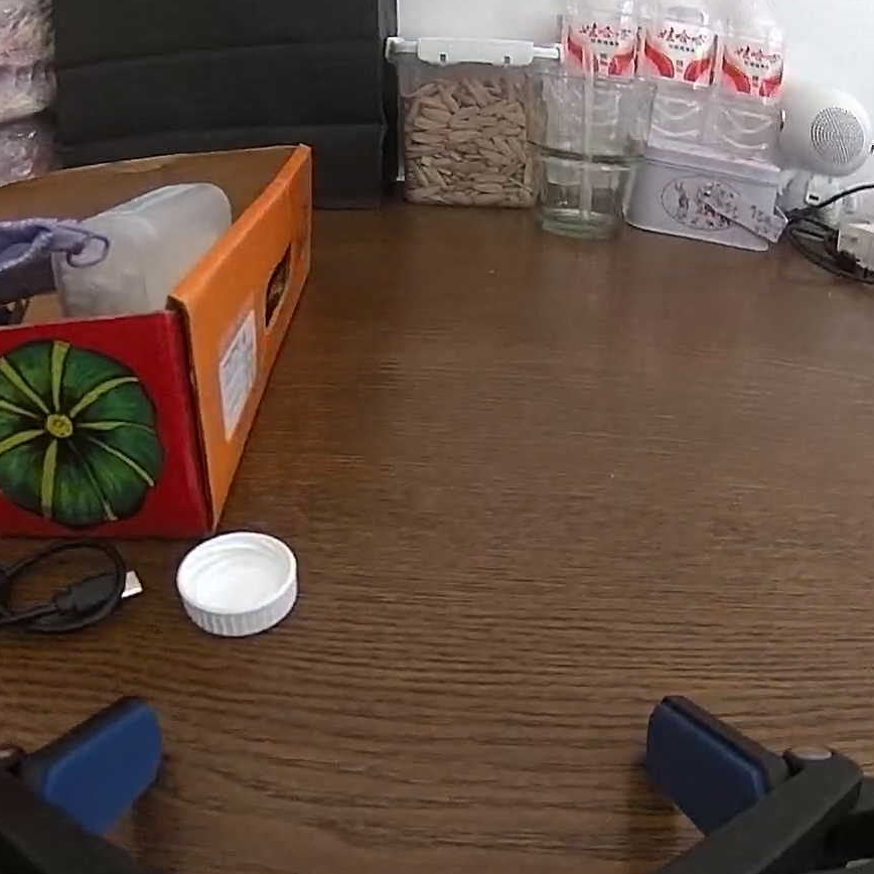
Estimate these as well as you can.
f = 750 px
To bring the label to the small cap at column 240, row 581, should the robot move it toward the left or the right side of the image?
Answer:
Left.
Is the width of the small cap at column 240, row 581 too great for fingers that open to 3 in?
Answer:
No.
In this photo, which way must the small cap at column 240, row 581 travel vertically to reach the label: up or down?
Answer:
Up.
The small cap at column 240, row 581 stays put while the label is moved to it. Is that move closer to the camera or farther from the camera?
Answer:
Closer.
